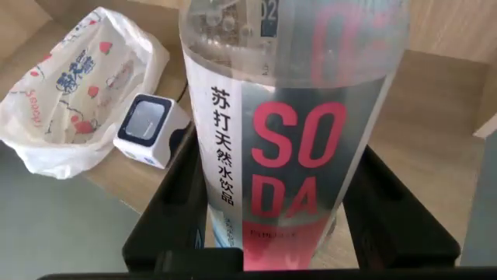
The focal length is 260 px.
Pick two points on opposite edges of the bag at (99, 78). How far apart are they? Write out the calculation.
Physical size ~ 33.4 cm
Edges: (23, 160), (143, 32)
Size in pixels = sqrt((143 - 23)**2 + (160 - 32)**2) = 175 px
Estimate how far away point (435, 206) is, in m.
0.341
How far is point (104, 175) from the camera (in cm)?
48.7
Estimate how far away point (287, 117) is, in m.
0.060
